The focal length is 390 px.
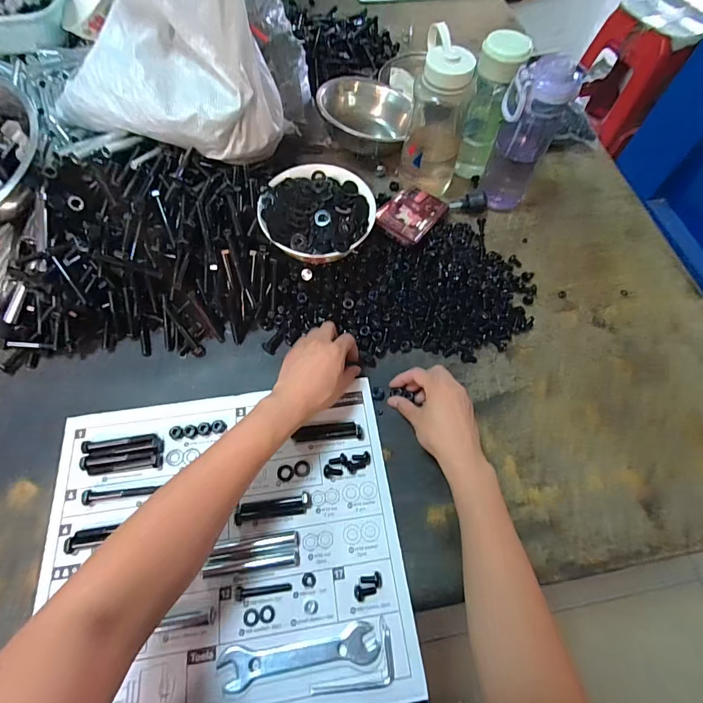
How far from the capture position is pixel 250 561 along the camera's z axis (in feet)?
1.377

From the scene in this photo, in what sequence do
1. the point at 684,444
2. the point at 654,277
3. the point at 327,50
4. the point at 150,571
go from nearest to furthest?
the point at 150,571
the point at 684,444
the point at 654,277
the point at 327,50

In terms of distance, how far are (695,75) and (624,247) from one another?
3.995 ft

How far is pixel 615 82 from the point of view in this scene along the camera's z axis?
171.2 cm

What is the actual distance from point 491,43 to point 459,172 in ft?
0.647

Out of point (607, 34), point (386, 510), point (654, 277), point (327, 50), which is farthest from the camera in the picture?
point (607, 34)

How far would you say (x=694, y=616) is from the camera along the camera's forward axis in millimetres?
1045

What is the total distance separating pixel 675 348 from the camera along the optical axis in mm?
552

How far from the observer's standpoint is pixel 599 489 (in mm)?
461

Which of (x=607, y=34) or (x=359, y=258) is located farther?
(x=607, y=34)

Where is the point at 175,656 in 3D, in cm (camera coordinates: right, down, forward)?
(-17.1, 29.8, 37.8)

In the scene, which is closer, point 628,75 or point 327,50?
point 327,50

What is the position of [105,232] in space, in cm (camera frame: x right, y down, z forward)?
(-30.9, -15.0, 48.7)

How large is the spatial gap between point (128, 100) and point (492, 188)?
552mm

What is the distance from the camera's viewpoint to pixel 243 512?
440 mm

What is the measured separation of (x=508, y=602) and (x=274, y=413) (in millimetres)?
272

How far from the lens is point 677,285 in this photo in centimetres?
60.6

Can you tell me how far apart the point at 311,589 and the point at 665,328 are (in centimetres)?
60.1

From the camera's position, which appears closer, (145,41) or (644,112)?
(145,41)

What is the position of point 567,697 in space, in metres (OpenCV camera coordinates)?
(0.166, 0.266, 0.297)

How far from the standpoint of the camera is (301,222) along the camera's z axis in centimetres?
45.8

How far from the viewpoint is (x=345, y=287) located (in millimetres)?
526

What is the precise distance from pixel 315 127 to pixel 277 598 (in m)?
0.711
